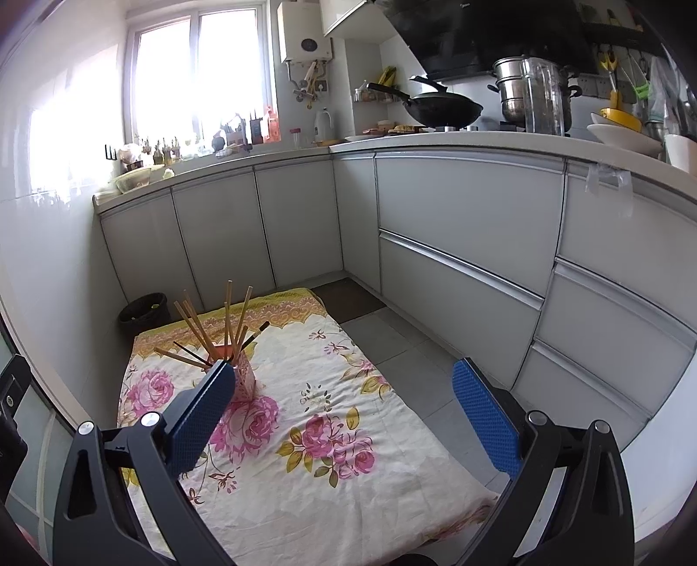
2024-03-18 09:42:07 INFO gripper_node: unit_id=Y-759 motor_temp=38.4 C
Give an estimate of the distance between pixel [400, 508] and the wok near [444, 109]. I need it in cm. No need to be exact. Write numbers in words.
One hundred twelve centimetres.

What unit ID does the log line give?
Y-759

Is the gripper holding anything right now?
No, its jaws are open and there is nothing between the blue pads.

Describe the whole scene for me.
This is a kitchen with pale cabinets running along two sides under a counter, and a bright window at the back. Cookware, bottles and dishes sit on the counter. In the foreground, an open gripper faces a surface covered with a floral cloth, where a container of sticks stands.

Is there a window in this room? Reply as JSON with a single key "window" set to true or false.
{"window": true}

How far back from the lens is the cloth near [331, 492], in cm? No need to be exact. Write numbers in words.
Thirty centimetres.

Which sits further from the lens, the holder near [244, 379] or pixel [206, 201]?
Pixel [206, 201].

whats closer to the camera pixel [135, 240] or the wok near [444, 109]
The wok near [444, 109].

